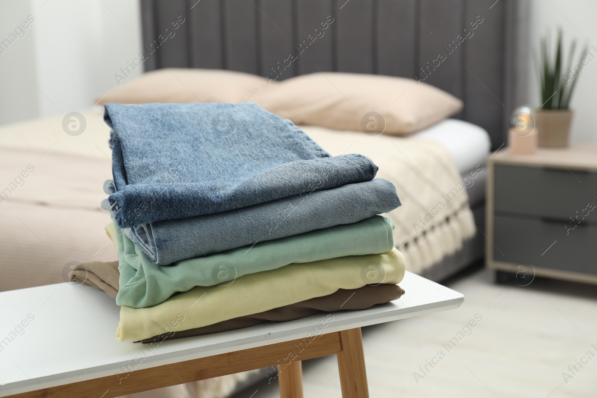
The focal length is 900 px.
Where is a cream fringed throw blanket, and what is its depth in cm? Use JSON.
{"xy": [416, 191], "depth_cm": 211.5}
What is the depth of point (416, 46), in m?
2.599
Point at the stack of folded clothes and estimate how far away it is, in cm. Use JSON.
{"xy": [237, 222], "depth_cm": 113.2}
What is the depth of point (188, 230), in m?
1.118
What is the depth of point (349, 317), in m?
1.149
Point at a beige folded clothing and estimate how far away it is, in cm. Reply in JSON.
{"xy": [279, 314], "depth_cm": 114.7}
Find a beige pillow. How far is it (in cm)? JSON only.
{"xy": [359, 102], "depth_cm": 235.2}
